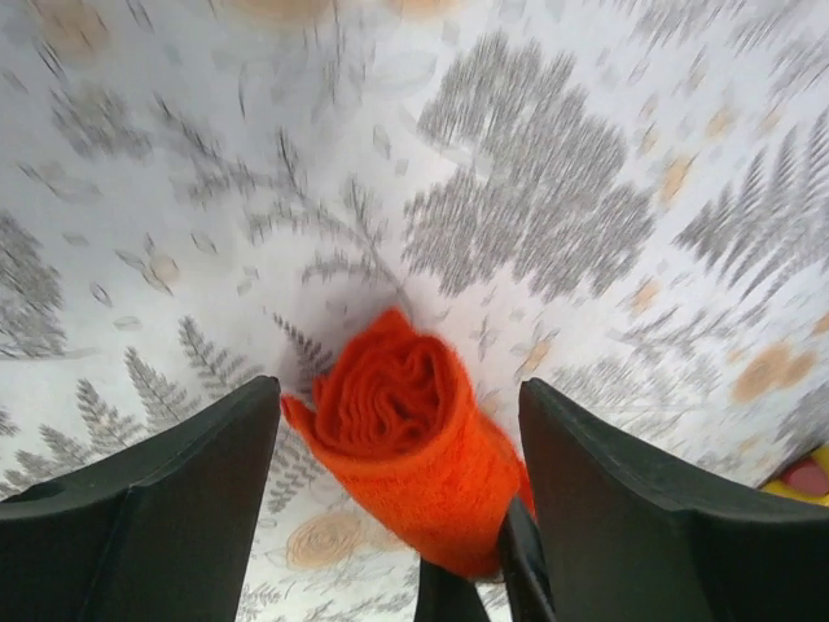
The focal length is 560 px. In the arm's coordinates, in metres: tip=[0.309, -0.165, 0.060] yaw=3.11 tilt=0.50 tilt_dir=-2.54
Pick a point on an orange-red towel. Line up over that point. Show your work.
Orange-red towel: at (415, 452)
Spot straight below the gripper: (333, 287)
Gap right in the picture ~ 0.010 m
Gap up in the picture ~ -0.040 m
Picture right, in the arm's axes = (cos(yaw), sin(yaw)) = (cos(3.11), sin(3.11)) = (-1.000, 0.032)
Picture up, in the arm's axes = (-sin(yaw), cos(yaw)) = (-0.032, -1.000)
Move = gap right * picture right + gap up * picture up = 0.010 * (-1.000, 0.032) + (-0.040) * (-0.032, -1.000) = (-0.009, 0.040) m
Goal = tip + move = (0.309, -0.165) + (-0.009, 0.040) = (0.300, -0.125) m
Length of the move = sqrt((-0.009)**2 + 0.040**2) = 0.041 m
Lined up before moving (within 0.02 m)? 0.041 >= 0.02, so no
